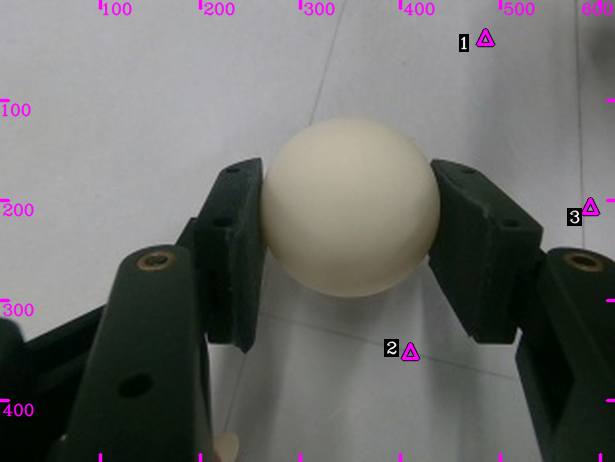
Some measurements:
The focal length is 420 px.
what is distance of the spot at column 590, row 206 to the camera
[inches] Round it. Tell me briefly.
The spot at column 590, row 206 sits about 5 in away.
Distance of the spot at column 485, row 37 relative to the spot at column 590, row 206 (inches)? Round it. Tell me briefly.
Estimated: 3 in.
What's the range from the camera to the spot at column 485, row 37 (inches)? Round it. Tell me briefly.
About 6 in.
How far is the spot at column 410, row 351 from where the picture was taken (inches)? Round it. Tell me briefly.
I'd estimate 4 in.
